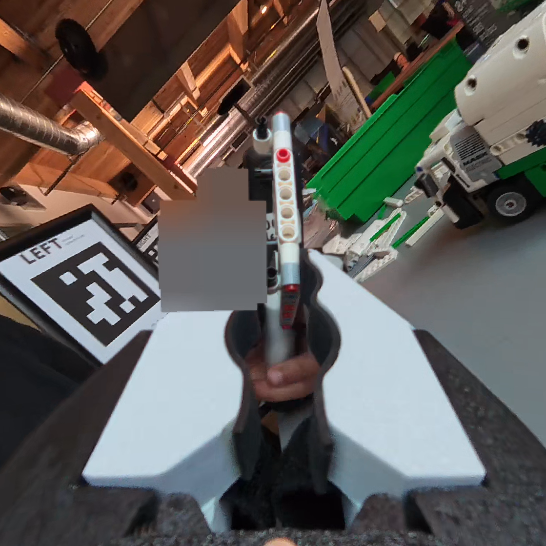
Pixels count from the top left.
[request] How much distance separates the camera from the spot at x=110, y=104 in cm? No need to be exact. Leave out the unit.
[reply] 405
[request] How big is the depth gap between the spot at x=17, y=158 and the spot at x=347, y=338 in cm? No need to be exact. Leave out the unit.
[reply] 385
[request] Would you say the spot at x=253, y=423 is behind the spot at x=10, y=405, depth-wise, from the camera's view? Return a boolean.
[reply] False
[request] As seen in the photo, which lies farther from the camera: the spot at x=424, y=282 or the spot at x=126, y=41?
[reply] spot at x=126, y=41
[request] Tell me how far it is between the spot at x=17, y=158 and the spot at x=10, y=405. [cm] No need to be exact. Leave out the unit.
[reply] 444
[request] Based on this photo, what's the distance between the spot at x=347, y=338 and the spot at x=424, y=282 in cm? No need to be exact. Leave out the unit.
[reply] 24
